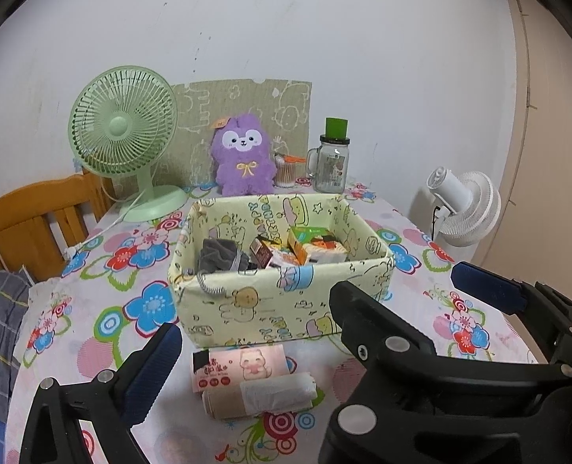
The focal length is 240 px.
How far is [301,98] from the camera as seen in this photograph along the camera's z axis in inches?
22.85

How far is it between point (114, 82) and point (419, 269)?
1.967 ft

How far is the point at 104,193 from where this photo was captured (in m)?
0.52

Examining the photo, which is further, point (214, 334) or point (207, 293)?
point (214, 334)

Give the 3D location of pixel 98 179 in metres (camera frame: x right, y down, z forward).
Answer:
(-0.485, -0.153, 0.487)

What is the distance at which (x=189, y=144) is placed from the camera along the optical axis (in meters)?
0.57

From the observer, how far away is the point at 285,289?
18.4cm

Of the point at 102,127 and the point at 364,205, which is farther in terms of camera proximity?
the point at 364,205

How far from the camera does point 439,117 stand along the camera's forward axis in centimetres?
68.2

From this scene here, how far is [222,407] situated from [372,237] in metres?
0.21

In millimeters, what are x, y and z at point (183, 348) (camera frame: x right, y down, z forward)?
(-107, 120, 215)

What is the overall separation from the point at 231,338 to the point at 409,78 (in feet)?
2.77

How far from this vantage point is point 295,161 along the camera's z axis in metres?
0.55

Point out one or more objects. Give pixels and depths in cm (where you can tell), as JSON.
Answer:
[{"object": "pink tissue pack", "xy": [240, 367], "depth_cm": 19.4}, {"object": "fabric box", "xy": [278, 308], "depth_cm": 19.4}, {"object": "plush toy", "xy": [242, 158], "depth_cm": 51.0}, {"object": "chair", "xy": [33, 221]}]

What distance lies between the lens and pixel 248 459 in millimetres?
126

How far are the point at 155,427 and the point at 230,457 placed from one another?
7.2 cm

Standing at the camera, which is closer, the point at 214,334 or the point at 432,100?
the point at 214,334

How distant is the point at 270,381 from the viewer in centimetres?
17.7
